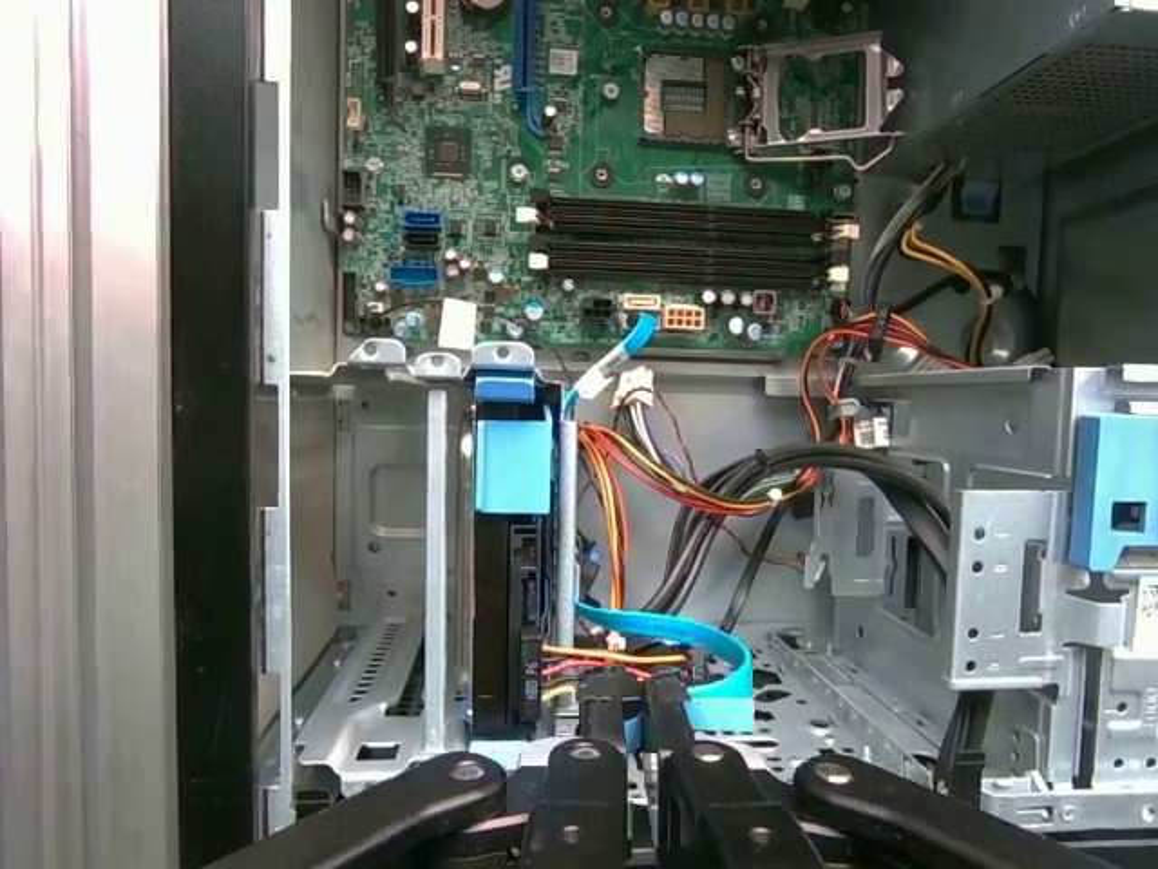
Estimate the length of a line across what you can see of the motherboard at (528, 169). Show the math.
Real span: about 25.1 cm
Opposite edges: (343, 164), (854, 180)
Span in pixels = sqrt((854 - 343)^2 + (180 - 164)^2) = 511 px
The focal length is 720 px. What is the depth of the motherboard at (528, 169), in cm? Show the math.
Depth = focal length * real span / span in pixels = 720 * 25.1 / 511 = 35.4 cm
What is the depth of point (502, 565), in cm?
21.4
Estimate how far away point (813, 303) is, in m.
0.361
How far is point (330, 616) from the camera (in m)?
0.331
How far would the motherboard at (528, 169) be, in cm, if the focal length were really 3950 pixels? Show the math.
Depth = focal length * real span / span in pixels = 3950 * 25.1 / 511 = 194.0 cm
